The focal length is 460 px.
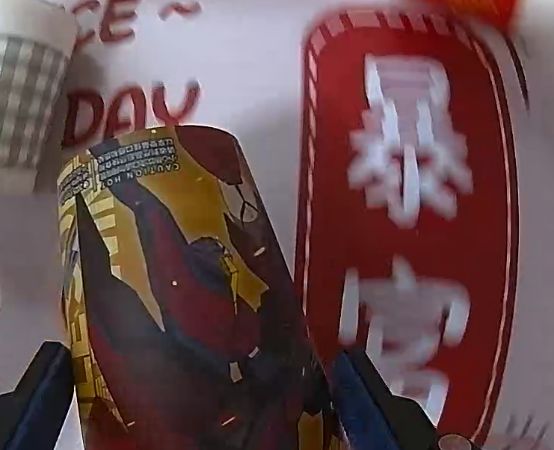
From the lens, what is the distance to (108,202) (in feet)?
0.351

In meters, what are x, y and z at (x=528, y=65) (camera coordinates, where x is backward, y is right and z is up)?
(-0.186, 0.122, 0.075)

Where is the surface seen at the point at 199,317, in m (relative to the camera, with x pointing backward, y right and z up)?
(-0.099, -0.017, -0.020)

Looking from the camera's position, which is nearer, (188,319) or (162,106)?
(188,319)

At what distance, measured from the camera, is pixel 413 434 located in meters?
0.085

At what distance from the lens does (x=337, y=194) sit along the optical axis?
0.190 meters

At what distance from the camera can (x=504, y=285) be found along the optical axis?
0.178m

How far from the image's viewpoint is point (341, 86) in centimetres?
19.5

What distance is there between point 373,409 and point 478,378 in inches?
4.21

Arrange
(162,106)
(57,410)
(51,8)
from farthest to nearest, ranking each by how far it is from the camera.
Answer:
(162,106) > (51,8) > (57,410)

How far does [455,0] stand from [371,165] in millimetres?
81

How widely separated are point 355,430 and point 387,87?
0.145 meters

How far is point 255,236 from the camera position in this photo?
0.116m

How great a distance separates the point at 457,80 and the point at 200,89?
0.386 feet

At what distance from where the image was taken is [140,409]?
0.093 meters

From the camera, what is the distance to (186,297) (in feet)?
0.329

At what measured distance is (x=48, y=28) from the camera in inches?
6.68

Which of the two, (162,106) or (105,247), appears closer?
(105,247)

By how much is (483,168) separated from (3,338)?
0.800 feet

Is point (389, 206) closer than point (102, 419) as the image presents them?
No

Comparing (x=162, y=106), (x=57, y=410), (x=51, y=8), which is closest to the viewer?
(x=57, y=410)

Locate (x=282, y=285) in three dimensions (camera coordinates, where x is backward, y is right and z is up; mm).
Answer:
(-116, 1, -15)

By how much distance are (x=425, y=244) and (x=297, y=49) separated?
0.102 meters
